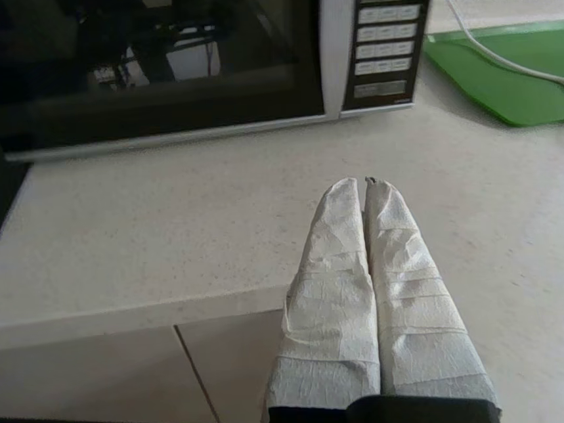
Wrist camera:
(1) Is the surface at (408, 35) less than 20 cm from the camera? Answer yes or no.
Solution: no
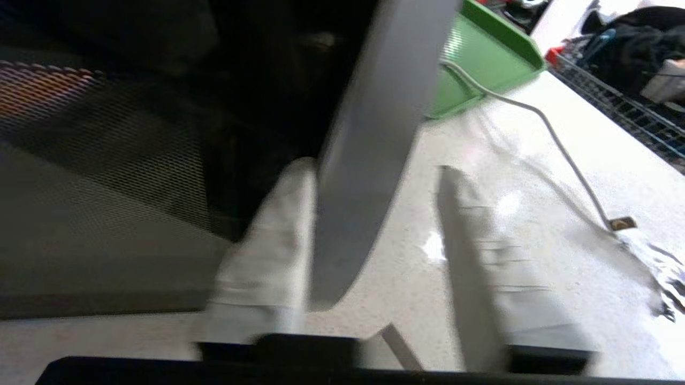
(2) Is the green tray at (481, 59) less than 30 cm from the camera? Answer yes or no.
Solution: no
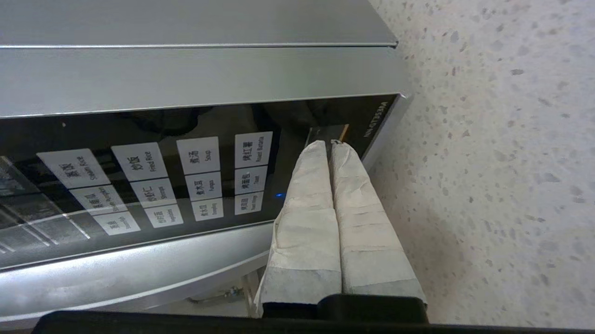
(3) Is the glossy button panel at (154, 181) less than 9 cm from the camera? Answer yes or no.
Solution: no
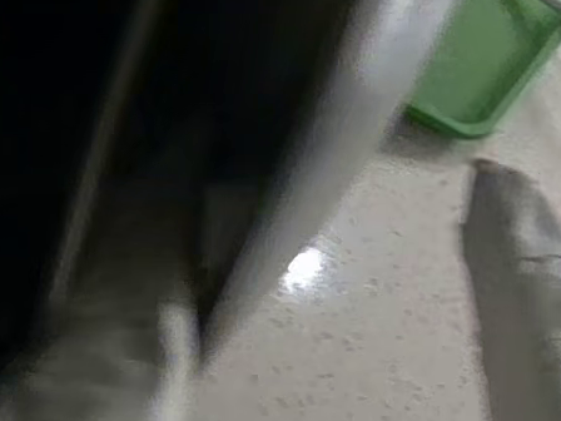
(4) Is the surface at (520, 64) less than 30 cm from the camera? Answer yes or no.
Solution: no
